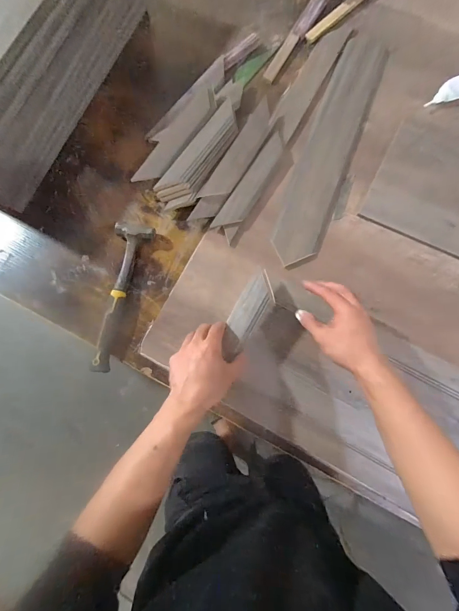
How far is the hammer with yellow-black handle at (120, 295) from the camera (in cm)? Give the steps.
Opposite edges: (131, 224), (105, 373)
Actual size: about 28.0 cm
Size in the image = sqrt((131 - 105)^2 + (373 - 224)^2) = 151 px
Focal length: about 300 px
Distance from the camera = focal length * actual size / size in the image = 300 * 28.0 / 151 = 55.6 cm
